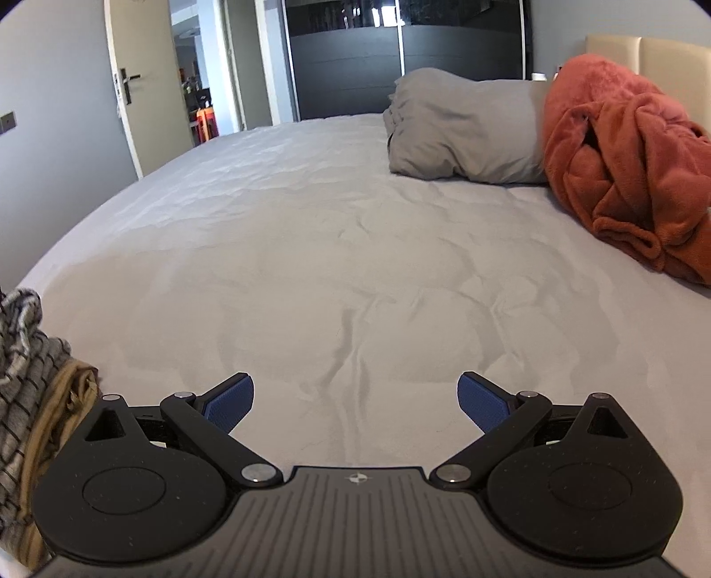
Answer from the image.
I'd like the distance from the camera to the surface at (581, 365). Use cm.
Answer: About 23.1 cm
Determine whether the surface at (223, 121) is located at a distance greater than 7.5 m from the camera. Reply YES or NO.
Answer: NO
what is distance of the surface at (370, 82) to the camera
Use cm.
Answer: About 201.1 cm
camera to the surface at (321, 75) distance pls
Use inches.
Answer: About 78.6 in
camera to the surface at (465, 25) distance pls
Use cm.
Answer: About 165.1 cm
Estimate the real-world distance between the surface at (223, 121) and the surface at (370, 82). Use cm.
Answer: About 197.6 cm
